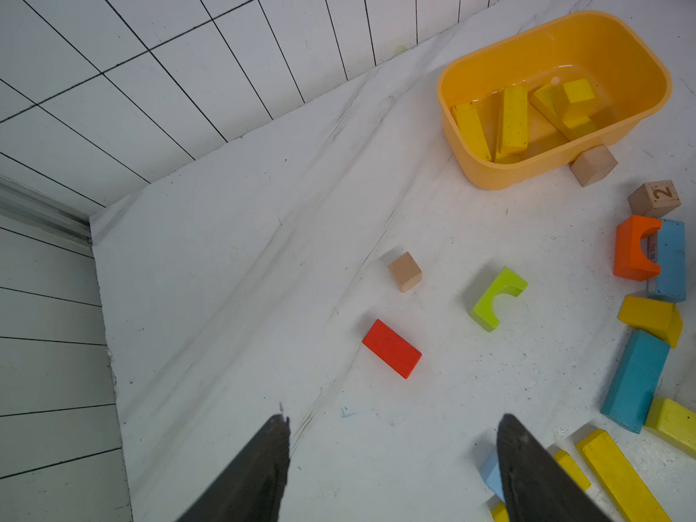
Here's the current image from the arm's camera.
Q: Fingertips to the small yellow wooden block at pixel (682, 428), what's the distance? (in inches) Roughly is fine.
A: 13 inches
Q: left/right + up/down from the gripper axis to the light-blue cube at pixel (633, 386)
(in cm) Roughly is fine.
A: 24 centimeters right; 14 centimeters down
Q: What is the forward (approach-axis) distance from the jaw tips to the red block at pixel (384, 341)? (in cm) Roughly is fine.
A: 18 centimeters
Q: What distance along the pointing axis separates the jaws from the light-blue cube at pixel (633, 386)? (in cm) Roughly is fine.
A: 14 centimeters
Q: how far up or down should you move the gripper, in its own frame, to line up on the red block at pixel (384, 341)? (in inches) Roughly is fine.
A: 5 inches down
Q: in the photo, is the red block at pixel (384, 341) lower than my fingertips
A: no
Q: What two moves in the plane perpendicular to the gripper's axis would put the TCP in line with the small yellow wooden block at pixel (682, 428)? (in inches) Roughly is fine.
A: 10 inches right; 6 inches down
